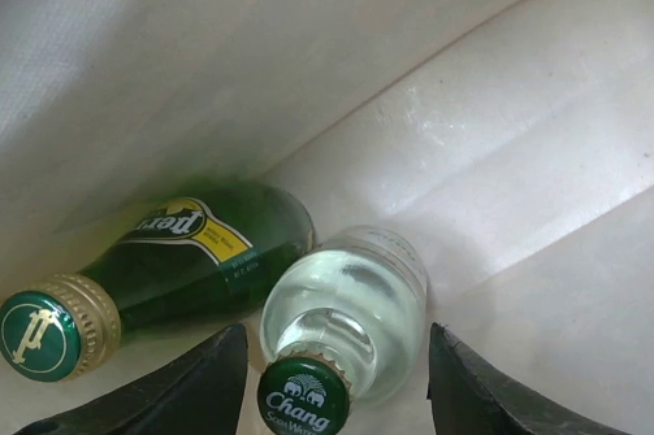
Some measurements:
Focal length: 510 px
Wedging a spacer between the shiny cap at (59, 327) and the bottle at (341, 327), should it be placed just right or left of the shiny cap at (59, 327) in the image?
right
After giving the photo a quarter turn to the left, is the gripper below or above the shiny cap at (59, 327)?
above
